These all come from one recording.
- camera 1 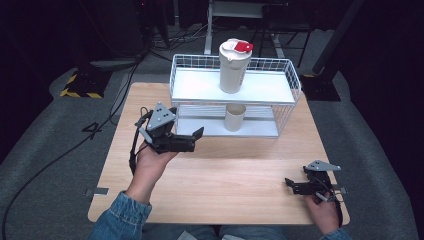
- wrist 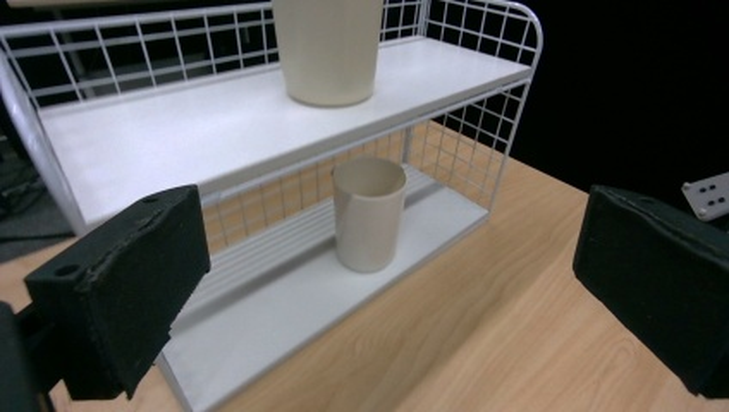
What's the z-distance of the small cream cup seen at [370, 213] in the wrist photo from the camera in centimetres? Approximately 33.7 cm.
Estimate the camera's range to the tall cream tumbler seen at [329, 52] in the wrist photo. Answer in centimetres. Approximately 24.2 cm.
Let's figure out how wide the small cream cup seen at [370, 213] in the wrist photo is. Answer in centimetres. Approximately 6.2 cm.
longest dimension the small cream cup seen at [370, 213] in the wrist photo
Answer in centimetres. Approximately 12.0 cm.
